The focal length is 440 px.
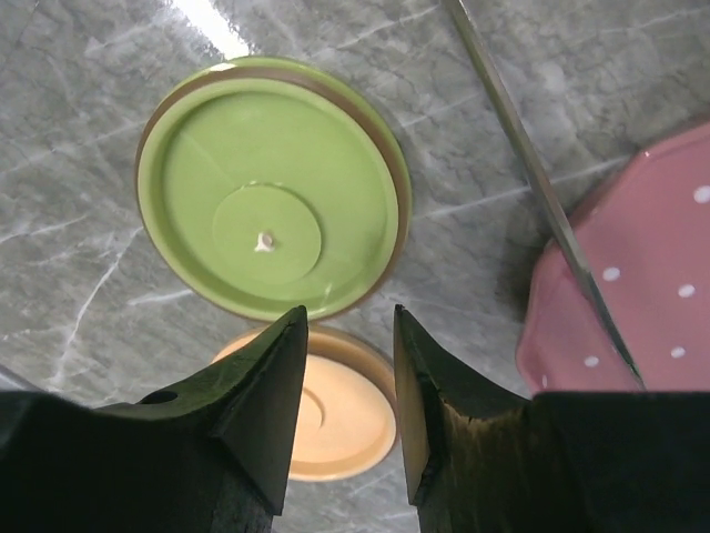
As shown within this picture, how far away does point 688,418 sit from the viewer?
1.28 inches

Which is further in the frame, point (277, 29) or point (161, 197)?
point (161, 197)

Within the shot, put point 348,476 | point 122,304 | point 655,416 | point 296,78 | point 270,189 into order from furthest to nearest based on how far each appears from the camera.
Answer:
1. point 348,476
2. point 122,304
3. point 270,189
4. point 296,78
5. point 655,416

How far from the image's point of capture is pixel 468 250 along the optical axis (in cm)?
19.4

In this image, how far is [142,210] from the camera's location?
0.178 m

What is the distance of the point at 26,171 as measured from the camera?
19.0 centimetres

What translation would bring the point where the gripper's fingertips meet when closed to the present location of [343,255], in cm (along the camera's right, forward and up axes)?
(-0.3, 3.7, 2.2)

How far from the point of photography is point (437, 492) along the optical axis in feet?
0.204

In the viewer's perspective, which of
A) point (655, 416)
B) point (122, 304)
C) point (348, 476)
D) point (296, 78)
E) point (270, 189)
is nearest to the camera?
point (655, 416)

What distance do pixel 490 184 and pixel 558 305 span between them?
0.209 feet

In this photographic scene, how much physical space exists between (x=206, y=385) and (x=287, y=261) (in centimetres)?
11.0

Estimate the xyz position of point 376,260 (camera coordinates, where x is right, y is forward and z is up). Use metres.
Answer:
(0.006, 0.182, 0.002)

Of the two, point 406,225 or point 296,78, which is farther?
point 406,225

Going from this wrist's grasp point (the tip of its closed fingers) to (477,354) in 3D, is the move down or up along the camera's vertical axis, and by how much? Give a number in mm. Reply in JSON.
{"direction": "down", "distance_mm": 28}

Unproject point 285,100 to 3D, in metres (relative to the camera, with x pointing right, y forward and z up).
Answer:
(-0.028, 0.157, 0.059)

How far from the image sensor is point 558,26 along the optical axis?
0.483 ft

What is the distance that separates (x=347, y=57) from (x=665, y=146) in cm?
11.2

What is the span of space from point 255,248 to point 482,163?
98 mm

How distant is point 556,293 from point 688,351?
7.4 centimetres

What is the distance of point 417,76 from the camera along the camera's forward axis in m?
0.159

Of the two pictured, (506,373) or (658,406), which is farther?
(506,373)

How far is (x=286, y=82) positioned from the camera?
0.149 m

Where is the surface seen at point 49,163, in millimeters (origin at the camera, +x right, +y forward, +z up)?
(-136, 187, 44)

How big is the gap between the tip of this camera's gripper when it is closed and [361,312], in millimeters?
67

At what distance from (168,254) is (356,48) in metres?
0.115

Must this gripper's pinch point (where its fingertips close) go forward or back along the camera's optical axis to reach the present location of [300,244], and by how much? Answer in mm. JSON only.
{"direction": "forward", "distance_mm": 36}

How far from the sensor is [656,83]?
0.505 feet
